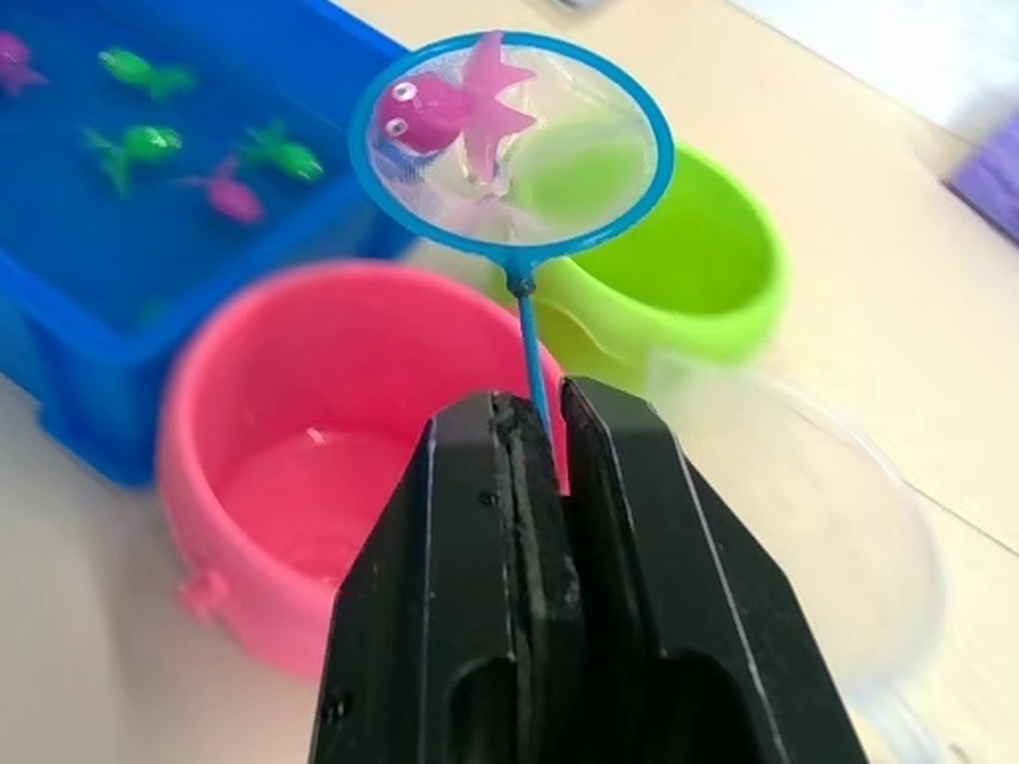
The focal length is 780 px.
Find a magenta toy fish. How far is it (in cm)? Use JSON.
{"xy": [428, 112], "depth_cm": 18.5}
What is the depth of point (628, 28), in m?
0.52
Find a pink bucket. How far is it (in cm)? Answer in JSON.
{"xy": [308, 389], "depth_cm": 24.3}
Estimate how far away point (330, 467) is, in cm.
25.4
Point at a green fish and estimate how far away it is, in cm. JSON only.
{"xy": [157, 80], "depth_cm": 34.6}
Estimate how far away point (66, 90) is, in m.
0.33
